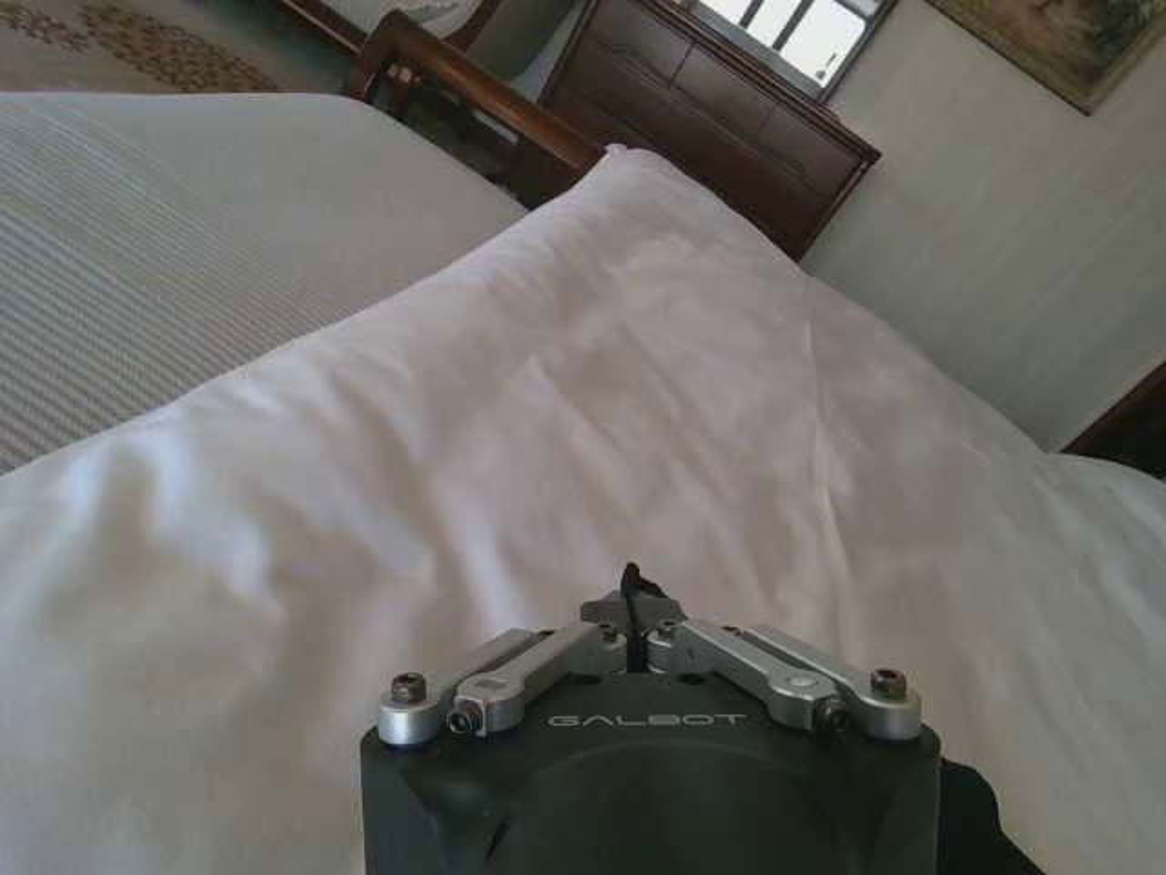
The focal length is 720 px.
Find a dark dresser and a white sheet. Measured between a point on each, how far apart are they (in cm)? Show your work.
Dark dresser: pixel (649, 77), depth ≈ 254.3 cm
White sheet: pixel (622, 383), depth ≈ 47.2 cm
Gap across the image ≈ 129.0 cm
Depth gap = 254.3 - 47.2 = 207.1 cm
Distance = √(gap across the image² + depth gap²) = √(129.0² + 207.1²) = 244.0 cm
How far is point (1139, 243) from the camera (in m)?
2.853
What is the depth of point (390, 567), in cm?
25.2
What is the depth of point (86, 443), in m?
0.268
